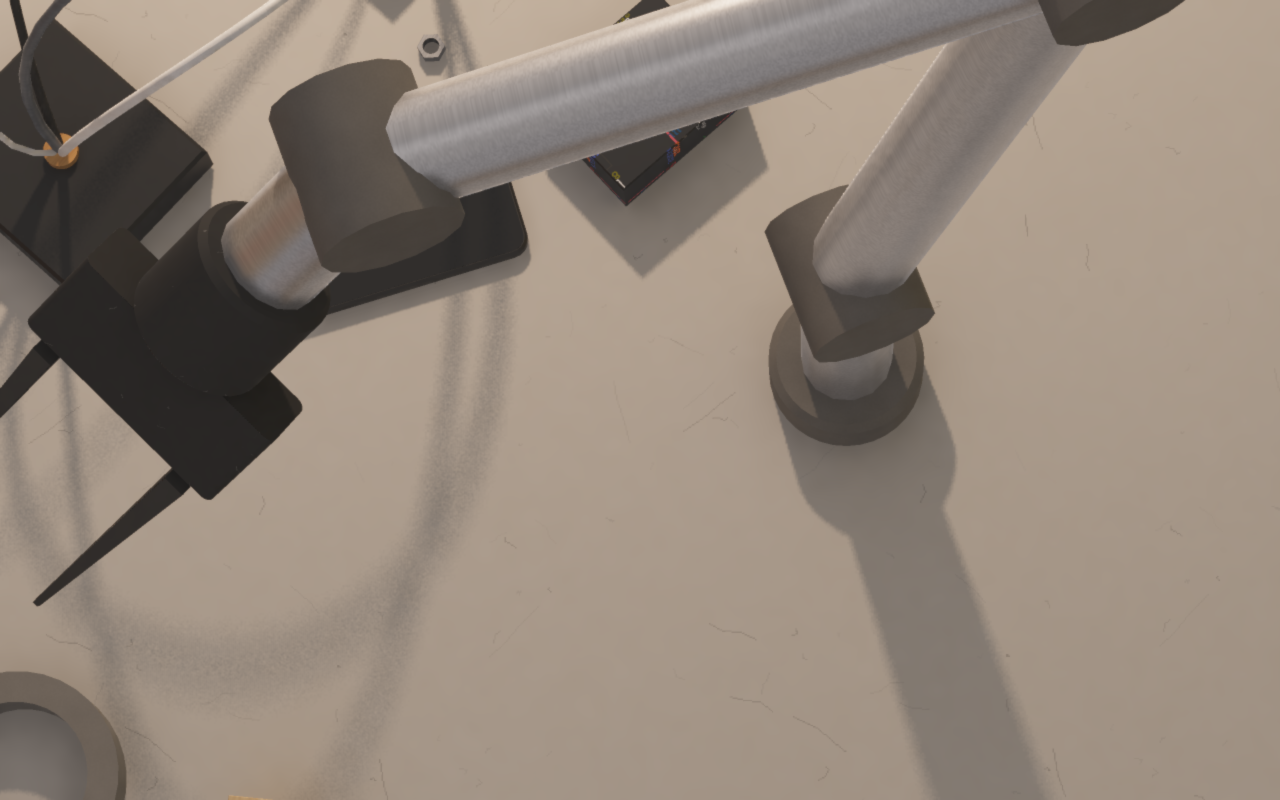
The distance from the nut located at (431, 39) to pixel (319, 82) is 53 cm.
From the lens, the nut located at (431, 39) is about 203 cm away.
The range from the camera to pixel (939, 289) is 199 cm.
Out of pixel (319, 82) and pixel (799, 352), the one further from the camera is pixel (799, 352).
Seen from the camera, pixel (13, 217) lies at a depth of 199 cm.
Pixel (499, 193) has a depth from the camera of 200 cm.
